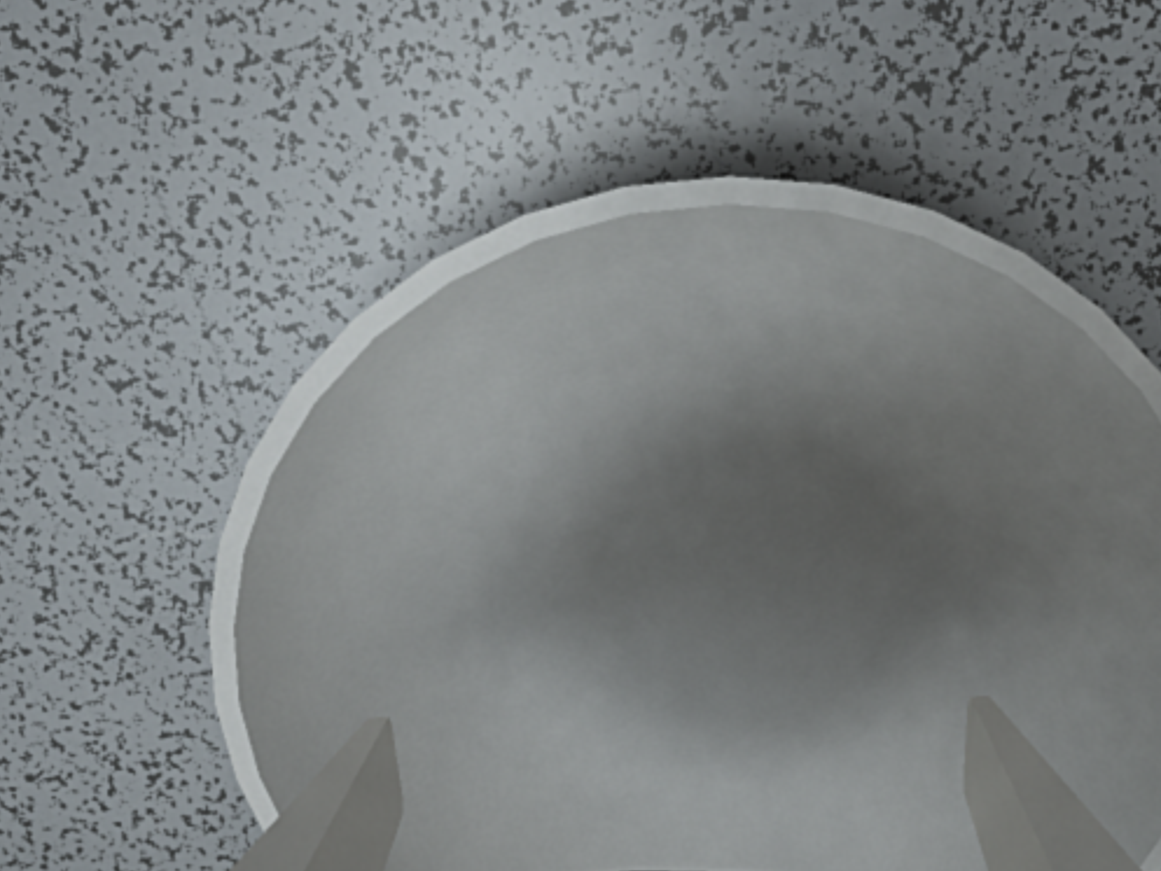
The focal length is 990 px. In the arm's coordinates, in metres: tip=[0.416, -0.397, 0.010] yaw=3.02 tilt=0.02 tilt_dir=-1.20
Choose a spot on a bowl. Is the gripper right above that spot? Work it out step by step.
Bowl: at (730, 552)
Where the gripper would land: (687, 625)
Gap right in the picture ≈ 0.006 m
Gap up in the picture ≈ 0.013 m
Picture right, in the arm's axes = (cos(yaw), sin(yaw)) = (cos(3.02), sin(3.02)) = (-0.993, 0.121)
Picture up, in the arm's axes = (-sin(yaw), cos(yaw)) = (-0.121, -0.993)
Move = gap right × picture right + gap up × picture up = 0.006 × (-0.993, 0.121) + 0.013 × (-0.121, -0.993) = (-0.008, -0.012) m
Goal = tip + move = (0.416, -0.397) + (-0.008, -0.012) = (0.408, -0.409) m
Distance to move = √((-0.008)² + (-0.012)²) = 0.014 m
Lined up (within 0.02 m)? 0.014 < 0.02, so yes
